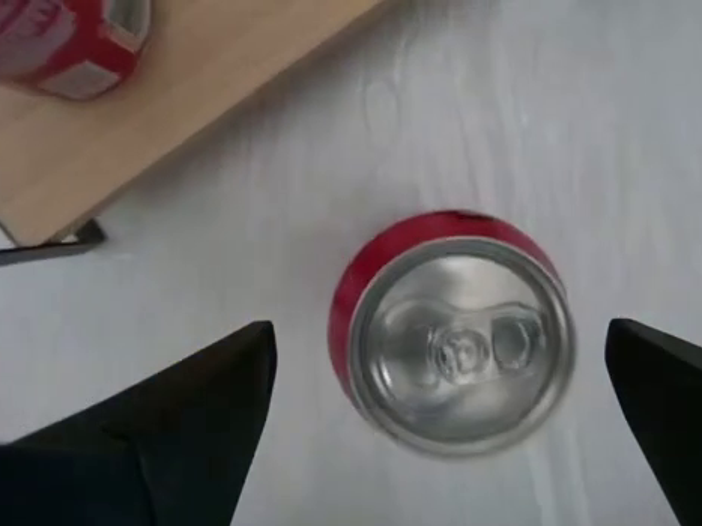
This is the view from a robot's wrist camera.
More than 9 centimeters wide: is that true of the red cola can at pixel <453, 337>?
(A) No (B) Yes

(A) No

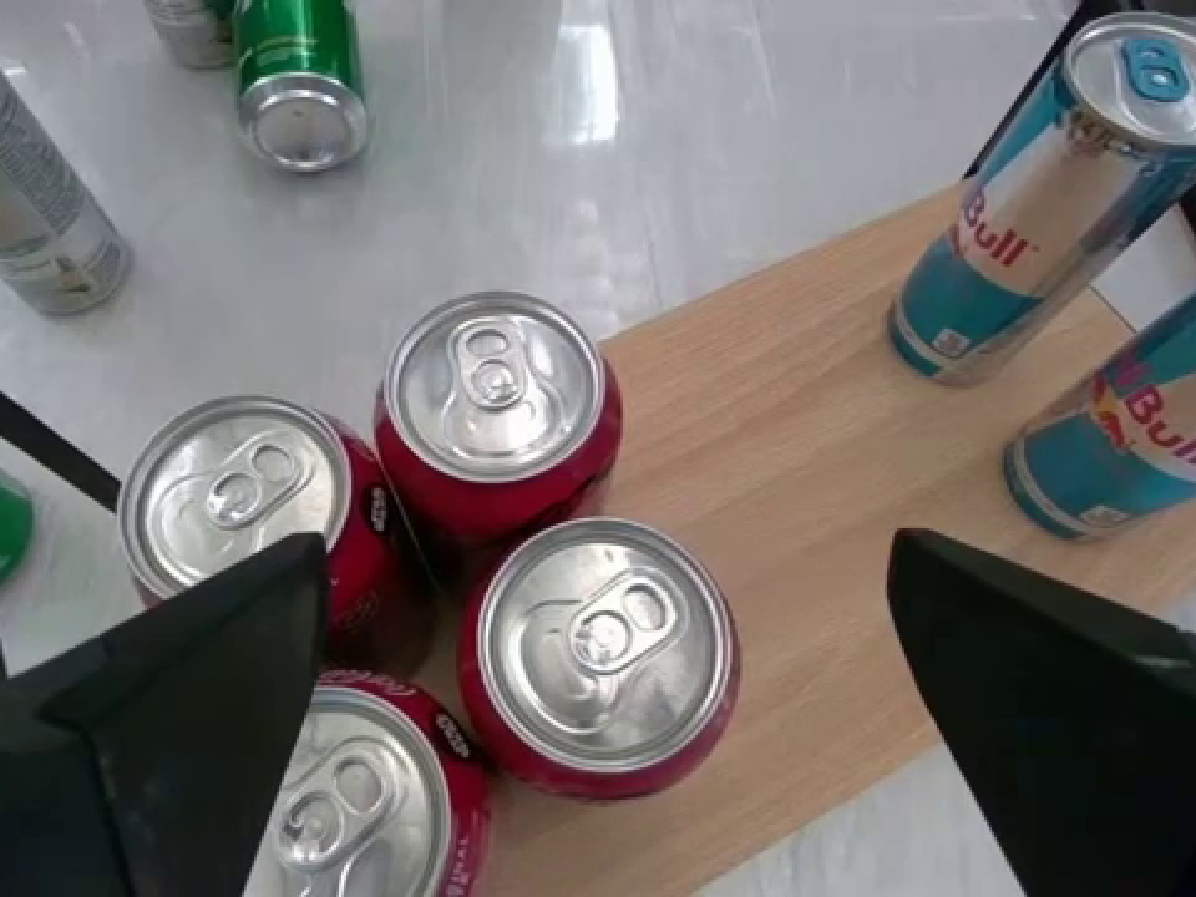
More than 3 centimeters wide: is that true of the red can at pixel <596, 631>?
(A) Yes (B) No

(A) Yes

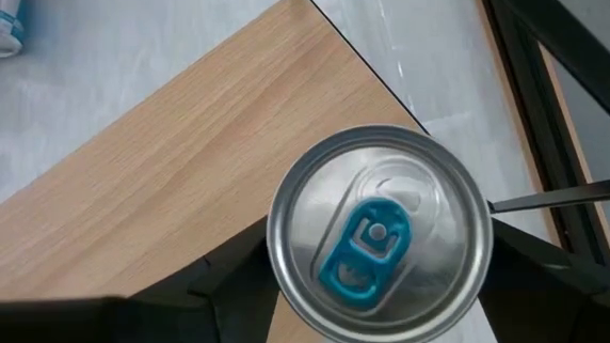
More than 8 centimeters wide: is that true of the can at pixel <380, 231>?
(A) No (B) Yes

(A) No

